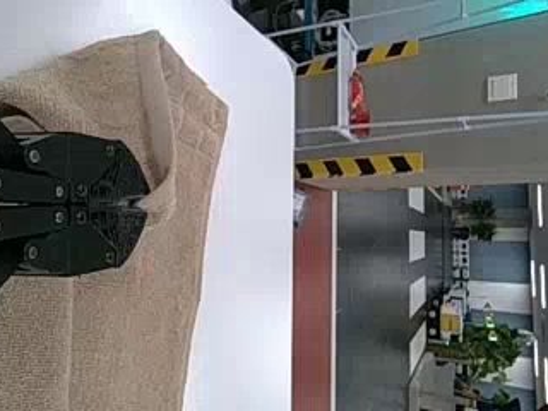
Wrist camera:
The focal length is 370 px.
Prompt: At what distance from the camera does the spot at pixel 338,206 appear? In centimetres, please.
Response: 321 centimetres.

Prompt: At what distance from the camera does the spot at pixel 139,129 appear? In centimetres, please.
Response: 28 centimetres.

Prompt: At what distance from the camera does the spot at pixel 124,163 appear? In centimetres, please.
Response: 19 centimetres.

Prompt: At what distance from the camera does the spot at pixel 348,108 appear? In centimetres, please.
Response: 187 centimetres.

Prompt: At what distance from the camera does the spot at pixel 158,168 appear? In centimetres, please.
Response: 29 centimetres.

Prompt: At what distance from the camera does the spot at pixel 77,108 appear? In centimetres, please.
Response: 24 centimetres.

